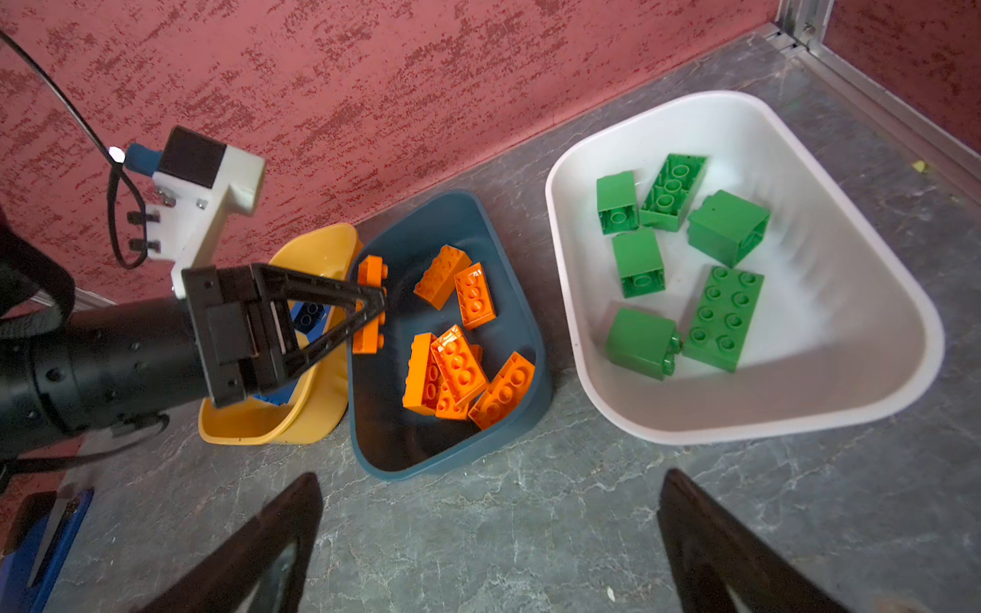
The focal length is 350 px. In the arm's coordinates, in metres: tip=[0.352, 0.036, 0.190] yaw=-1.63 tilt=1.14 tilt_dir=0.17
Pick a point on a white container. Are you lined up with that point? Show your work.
White container: at (849, 317)
Spot straight below the gripper: (601, 532)
Gap right in the picture ≈ 0.167 m
Gap up in the picture ≈ 0.094 m
Picture right, in the arm's axes = (cos(yaw), sin(yaw)) = (cos(-1.63), sin(-1.63)) = (-0.059, -0.998)
Picture up, in the arm's axes = (-sin(yaw), cos(yaw)) = (0.998, -0.059)
Move = gap right * picture right + gap up * picture up = 0.167 * (-0.059, -0.998) + 0.094 * (0.998, -0.059) = (0.084, -0.172) m
Target = tip + move = (0.352, 0.036) + (0.084, -0.172) = (0.436, -0.136) m
Distance to move = sqrt(0.084^2 + (-0.172)^2) = 0.191 m
Lined up (within 0.02 m)? 0.191 >= 0.02, so no
